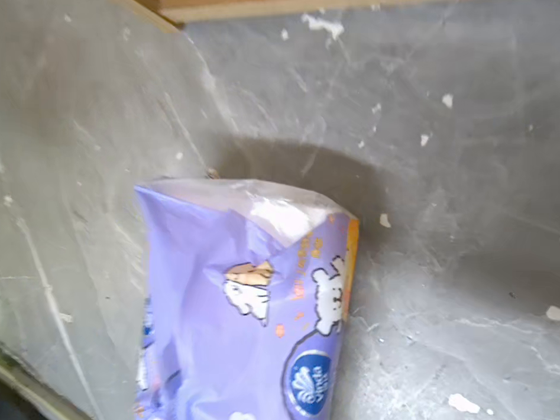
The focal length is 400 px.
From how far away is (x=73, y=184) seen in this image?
0.300m

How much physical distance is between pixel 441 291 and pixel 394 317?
0.080ft

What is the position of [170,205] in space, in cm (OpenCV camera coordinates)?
(-5.1, -0.1, 18.6)

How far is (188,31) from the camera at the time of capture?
0.255m

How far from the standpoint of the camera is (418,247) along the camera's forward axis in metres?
0.186

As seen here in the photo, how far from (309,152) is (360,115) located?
0.100ft

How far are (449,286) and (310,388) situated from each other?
0.077 metres

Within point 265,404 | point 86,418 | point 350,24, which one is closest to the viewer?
point 265,404

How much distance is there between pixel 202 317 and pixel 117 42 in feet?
0.659

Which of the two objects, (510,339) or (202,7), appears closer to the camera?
(510,339)

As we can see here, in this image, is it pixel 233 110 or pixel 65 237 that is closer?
pixel 233 110

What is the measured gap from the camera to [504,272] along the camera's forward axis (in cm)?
17.0

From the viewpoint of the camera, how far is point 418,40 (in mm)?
193

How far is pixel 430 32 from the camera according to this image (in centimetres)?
19.1

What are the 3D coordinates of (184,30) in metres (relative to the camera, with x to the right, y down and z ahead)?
(-0.057, -0.099, 0.256)

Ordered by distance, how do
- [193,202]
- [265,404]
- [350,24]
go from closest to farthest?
[265,404] < [193,202] < [350,24]

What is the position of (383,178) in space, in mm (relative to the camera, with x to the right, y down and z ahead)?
(50, -13, 196)

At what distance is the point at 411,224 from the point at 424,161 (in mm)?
27

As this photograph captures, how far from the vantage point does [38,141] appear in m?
0.320

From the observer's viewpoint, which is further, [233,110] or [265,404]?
[233,110]

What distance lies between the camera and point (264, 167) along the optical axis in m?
0.226

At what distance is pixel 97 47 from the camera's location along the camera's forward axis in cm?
29.1

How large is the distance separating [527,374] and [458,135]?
3.95 inches
